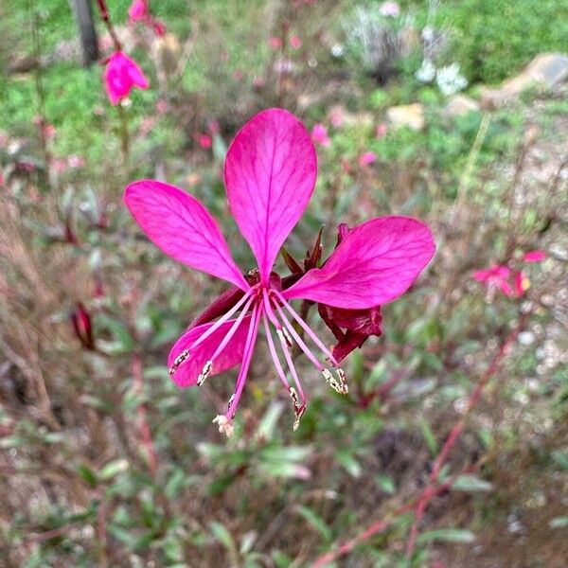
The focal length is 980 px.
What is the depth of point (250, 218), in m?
0.091
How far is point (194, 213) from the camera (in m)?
0.090
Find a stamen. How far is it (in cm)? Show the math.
Position in the image: (246, 359)
Edges: (230, 419), (258, 306)
Size in pixels = sqrt((258 - 230)^2 + (419 - 306)^2) = 116 px
True size: about 1.1 cm
Distance = focal length * true size / size in pixels = 980 * 1.1 / 116 = 9.3 cm
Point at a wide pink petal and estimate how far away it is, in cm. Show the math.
Position in the image: (270, 181)
Edges: (262, 277), (277, 109)
Size in pixels = sqrt((277 - 262)^2 + (277 - 109)^2) = 169 px
True size: about 1.5 cm
Distance = focal length * true size / size in pixels = 980 * 1.5 / 169 = 8.7 cm
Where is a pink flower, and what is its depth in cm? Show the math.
Position in the image: (260, 291)
Edges: (235, 137), (297, 424)
Size in pixels = sqrt((297 - 235)^2 + (424 - 137)^2) = 294 px
True size: about 2.7 cm
Distance = focal length * true size / size in pixels = 980 * 2.7 / 294 = 9.0 cm
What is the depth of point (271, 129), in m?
0.085
